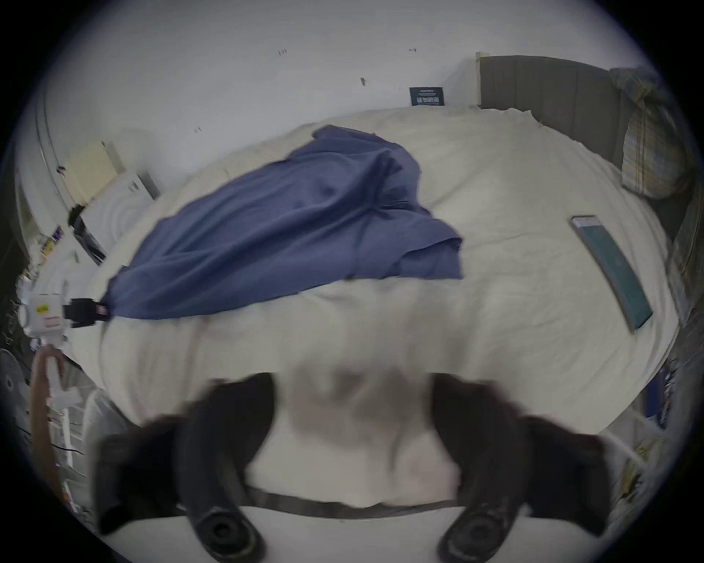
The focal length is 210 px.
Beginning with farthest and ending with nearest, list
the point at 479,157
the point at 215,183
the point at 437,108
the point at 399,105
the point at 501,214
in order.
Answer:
the point at 399,105
the point at 437,108
the point at 215,183
the point at 479,157
the point at 501,214

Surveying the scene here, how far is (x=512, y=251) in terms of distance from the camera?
0.503 feet

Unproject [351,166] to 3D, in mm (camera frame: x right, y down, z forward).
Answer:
(-1, -174, 283)

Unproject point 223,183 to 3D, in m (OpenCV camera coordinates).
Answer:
(-0.327, -0.251, 0.430)

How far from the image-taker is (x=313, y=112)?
825 millimetres

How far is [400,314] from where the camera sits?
145 millimetres

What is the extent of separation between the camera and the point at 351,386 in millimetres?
123

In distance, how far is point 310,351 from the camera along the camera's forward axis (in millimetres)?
141

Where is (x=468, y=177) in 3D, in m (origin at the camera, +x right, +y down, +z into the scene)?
(0.156, -0.139, 0.228)

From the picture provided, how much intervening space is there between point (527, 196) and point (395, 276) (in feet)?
0.706

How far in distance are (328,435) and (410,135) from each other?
19.60 inches

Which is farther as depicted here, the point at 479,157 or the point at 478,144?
the point at 478,144

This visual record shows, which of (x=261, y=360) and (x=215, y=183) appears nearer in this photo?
(x=261, y=360)

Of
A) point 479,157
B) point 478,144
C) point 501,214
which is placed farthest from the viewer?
point 478,144

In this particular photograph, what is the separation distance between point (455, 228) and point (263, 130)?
1.192 meters

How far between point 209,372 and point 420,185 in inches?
12.07

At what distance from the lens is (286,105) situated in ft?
2.567

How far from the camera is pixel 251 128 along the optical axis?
0.855m

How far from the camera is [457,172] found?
0.787 feet

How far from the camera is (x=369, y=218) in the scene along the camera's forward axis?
0.203m

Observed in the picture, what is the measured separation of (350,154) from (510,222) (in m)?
0.269

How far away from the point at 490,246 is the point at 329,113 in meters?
1.088

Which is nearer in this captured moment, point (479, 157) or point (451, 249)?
point (451, 249)
